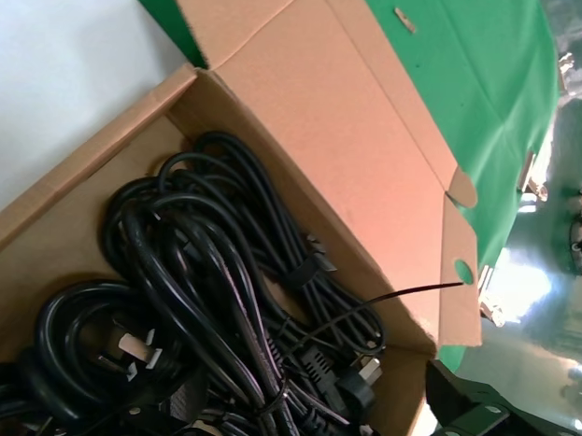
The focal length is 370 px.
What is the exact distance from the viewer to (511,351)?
93.51 inches

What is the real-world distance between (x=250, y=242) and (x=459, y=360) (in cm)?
29.6

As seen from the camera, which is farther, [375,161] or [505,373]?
[505,373]

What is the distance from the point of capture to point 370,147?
274 mm

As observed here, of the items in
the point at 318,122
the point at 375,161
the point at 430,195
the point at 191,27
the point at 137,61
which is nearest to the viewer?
the point at 191,27

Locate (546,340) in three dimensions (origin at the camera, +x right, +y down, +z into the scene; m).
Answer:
(1.879, 0.902, 2.641)

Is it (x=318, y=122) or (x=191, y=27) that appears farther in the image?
(x=318, y=122)

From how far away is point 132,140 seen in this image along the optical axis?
0.192 metres

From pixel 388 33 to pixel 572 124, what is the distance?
3.500m

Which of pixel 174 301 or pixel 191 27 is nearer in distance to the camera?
pixel 174 301

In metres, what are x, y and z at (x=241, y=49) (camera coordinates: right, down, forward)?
(-0.026, -0.090, 0.195)

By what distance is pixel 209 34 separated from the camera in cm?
18.0

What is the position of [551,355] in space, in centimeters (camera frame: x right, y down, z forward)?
(194.9, 102.7, 267.8)

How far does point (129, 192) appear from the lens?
186mm

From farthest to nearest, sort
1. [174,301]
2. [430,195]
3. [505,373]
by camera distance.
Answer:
[505,373] > [430,195] > [174,301]

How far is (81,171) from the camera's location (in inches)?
5.46

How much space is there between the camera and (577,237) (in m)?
2.908

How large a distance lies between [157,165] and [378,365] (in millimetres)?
191

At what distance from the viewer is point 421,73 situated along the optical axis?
0.375 metres

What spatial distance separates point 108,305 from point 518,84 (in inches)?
22.89

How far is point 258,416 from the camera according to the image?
0.160 meters

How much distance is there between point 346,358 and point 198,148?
16.7 cm

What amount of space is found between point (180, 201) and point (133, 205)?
2.1 cm
